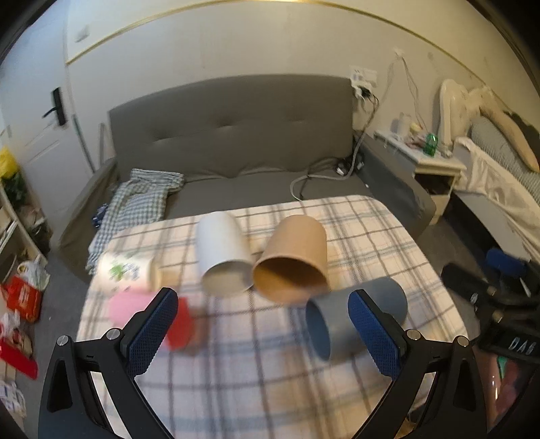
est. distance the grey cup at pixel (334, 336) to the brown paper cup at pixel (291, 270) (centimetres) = 13.0
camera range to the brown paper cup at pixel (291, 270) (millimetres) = 277
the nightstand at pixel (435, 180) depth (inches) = 37.6
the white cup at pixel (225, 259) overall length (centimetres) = 11.4
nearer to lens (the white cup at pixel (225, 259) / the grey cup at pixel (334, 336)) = grey cup
